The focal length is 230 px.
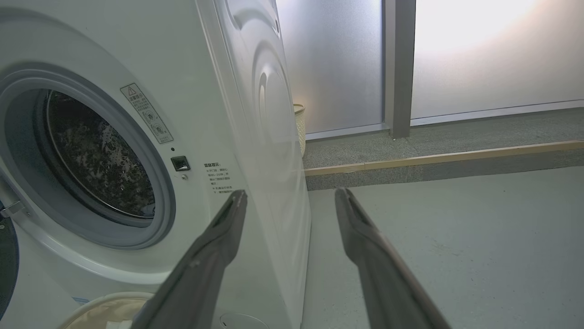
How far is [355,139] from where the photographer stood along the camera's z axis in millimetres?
1215

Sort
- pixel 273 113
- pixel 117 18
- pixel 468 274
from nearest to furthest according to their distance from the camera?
pixel 117 18, pixel 273 113, pixel 468 274

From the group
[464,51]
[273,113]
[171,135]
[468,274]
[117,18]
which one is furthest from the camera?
[464,51]

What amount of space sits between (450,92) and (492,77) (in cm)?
20.0

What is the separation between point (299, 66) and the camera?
1177mm

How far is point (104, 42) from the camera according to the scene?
0.242 m

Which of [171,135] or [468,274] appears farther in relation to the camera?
[468,274]

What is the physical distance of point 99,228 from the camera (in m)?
0.449

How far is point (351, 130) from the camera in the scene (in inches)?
48.71

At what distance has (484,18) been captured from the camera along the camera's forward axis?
3.159 ft

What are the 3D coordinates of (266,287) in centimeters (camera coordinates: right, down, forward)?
(-4.5, 22.2, 40.1)

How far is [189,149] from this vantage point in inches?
11.50

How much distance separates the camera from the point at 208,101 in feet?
0.848

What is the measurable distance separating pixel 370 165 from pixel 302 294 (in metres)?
0.624

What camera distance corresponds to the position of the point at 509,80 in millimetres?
1068

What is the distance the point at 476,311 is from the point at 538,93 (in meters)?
1.217

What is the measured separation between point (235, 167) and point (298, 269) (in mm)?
388

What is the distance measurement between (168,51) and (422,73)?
3.963 ft

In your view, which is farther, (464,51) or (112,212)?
(464,51)

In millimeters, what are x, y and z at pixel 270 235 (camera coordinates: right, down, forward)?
(-34, 120, 373)

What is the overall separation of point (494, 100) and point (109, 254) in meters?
1.658

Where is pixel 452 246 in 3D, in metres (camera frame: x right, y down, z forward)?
(0.495, 0.257, 0.675)

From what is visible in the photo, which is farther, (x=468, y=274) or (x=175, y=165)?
(x=468, y=274)
